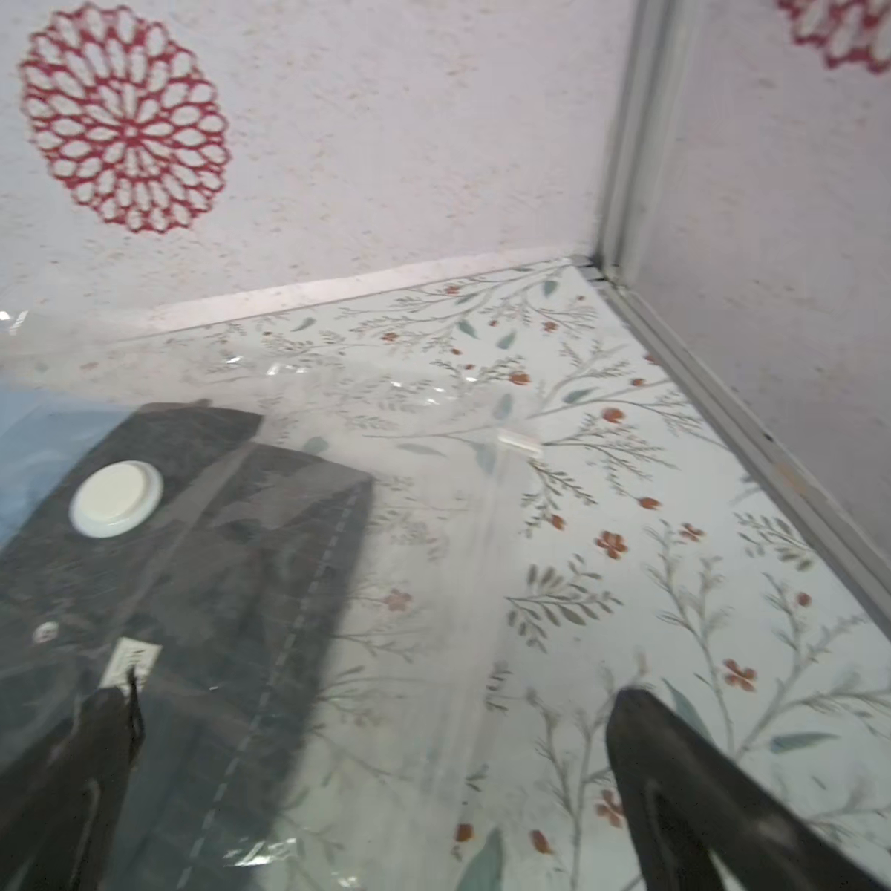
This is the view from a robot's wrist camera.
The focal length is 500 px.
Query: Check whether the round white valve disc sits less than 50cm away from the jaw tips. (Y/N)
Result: Y
